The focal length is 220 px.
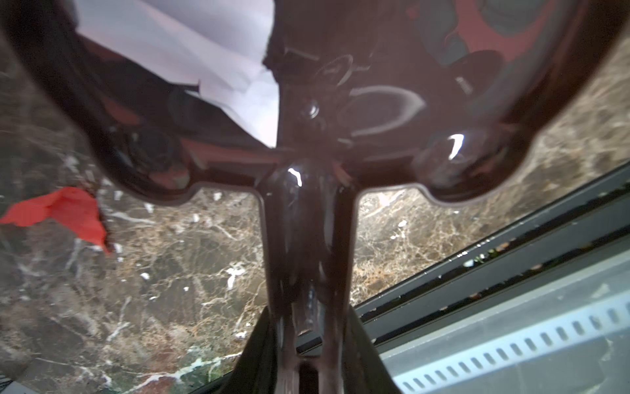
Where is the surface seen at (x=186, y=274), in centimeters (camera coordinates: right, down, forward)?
(-10.4, 6.7, 18.8)

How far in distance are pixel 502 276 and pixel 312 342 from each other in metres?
0.17

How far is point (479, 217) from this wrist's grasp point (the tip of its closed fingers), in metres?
0.13

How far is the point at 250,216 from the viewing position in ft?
0.52

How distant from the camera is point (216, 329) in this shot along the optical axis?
213 millimetres

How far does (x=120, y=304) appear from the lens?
212 millimetres

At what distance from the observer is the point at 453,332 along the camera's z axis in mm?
182

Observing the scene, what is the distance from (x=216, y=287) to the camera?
0.624 ft

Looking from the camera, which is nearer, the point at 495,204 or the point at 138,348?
the point at 495,204

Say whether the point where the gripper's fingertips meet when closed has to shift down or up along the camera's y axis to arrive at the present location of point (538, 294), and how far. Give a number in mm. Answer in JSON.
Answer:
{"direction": "down", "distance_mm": 19}

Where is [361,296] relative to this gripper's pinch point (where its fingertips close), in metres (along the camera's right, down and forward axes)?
(0.044, 0.030, 0.086)

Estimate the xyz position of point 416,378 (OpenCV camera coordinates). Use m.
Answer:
(0.103, 0.167, 0.210)

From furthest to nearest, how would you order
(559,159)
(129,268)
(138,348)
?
(138,348) → (129,268) → (559,159)

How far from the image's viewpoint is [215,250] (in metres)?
0.17

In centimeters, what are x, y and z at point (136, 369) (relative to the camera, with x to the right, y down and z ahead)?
(-20.0, 19.5, 25.6)

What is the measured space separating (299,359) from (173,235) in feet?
0.49

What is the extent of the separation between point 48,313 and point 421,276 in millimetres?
364

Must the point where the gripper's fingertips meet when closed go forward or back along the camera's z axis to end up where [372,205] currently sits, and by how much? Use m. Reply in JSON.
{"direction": "forward", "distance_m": 0.053}

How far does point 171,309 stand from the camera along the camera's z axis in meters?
0.21

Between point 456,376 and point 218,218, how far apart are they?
251 mm

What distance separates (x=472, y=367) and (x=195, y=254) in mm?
258

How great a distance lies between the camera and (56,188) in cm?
16.5

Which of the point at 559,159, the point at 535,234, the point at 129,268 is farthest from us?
the point at 129,268

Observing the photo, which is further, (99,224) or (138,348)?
(138,348)

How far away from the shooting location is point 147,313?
0.21 metres

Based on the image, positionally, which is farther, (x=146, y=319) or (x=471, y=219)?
(x=146, y=319)

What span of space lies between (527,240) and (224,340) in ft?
0.87
